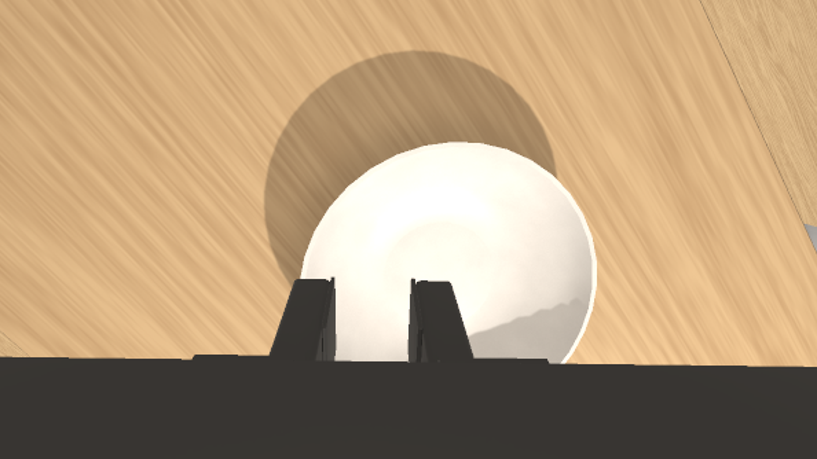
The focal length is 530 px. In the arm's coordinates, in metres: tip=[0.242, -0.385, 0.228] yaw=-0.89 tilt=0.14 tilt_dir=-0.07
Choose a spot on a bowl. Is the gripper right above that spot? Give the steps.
Bowl: pixel (465, 241)
Spot straight below the gripper: (344, 197)
Gap right in the picture ≈ 0.086 m
Gap up in the picture ≈ -0.036 m
Picture right, in the arm's axes = (cos(yaw), sin(yaw)) = (cos(-0.89), sin(-0.89)) = (0.629, -0.777)
Picture up, in the arm's axes = (-sin(yaw), cos(yaw)) = (0.777, 0.629)
Move = gap right × picture right + gap up × picture up = 0.086 × (0.629, -0.777) + (-0.036) × (0.777, 0.629) = (0.026, -0.089) m
Goal = tip + move = (0.242, -0.385) + (0.026, -0.089) = (0.268, -0.474) m
Length of the move = √(0.026² + (-0.089)²) = 0.093 m
Lined up (within 0.02 m)? 0.093 ≥ 0.02, so no
